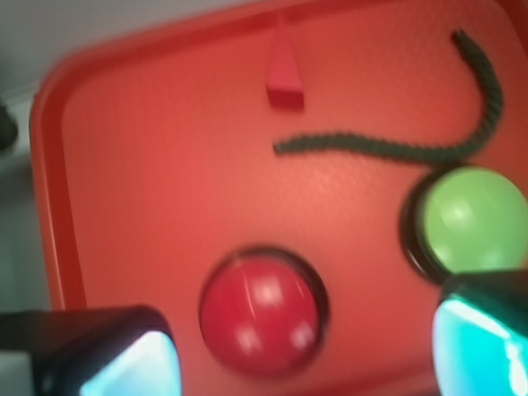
**If I'm facing the camera, should I look to my left or right of the glossy red dome button @ 264,301 to find the pale green button @ 475,218?**
left

**Suppose the pale green button @ 475,218 gets towed away from the glossy red dome button @ 264,301. Which side of the pale green button @ 475,218 is at the back, left or right?**
left

**With a dark bar growing down from the image's top, would the pale green button @ 475,218 stay uncovered longer than the glossy red dome button @ 264,301?**
no

